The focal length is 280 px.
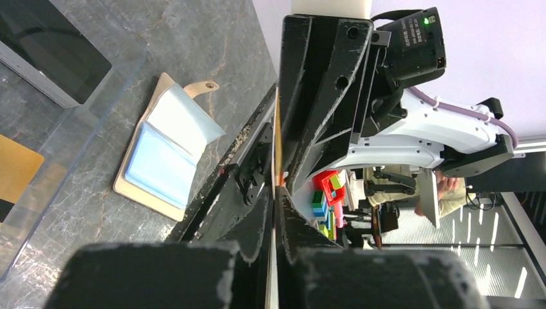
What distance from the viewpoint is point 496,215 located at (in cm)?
406.7

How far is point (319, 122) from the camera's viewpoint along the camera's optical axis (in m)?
0.181

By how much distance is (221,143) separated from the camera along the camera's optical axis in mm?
461

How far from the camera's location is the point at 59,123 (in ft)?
0.769

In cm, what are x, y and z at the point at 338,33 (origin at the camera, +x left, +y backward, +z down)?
(-4.0, -18.5, -8.1)

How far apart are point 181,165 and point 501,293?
5083 millimetres

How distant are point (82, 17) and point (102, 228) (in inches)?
7.91

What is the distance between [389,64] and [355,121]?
80 millimetres

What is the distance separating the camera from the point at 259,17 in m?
0.678

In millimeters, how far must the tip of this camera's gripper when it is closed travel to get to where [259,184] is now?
398

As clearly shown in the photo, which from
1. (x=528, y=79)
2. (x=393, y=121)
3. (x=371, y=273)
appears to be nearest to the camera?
(x=371, y=273)

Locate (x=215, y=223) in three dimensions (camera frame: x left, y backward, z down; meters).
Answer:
(0.094, -0.419, 0.101)

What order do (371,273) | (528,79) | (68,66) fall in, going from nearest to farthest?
(371,273)
(68,66)
(528,79)

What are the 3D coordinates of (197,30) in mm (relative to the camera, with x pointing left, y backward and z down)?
(124, -433, -196)

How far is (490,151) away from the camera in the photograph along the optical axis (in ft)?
1.328

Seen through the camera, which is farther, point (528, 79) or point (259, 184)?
point (528, 79)

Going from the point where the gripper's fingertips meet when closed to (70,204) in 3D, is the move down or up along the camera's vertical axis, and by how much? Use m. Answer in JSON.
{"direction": "down", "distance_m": 0.023}

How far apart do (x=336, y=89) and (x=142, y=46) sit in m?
0.259

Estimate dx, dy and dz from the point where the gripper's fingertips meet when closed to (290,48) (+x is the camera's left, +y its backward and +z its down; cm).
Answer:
(-1.1, -4.6, -9.3)

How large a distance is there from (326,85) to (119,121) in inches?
8.79

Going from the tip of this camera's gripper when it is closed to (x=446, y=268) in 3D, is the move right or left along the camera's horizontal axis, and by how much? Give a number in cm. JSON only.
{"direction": "right", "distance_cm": 2.1}

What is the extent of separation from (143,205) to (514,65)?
834 mm

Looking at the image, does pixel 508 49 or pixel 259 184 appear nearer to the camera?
pixel 259 184

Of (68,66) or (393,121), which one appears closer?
(68,66)

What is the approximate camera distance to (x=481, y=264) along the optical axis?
4106 mm

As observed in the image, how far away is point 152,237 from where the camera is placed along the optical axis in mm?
310

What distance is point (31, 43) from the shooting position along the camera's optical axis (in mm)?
202
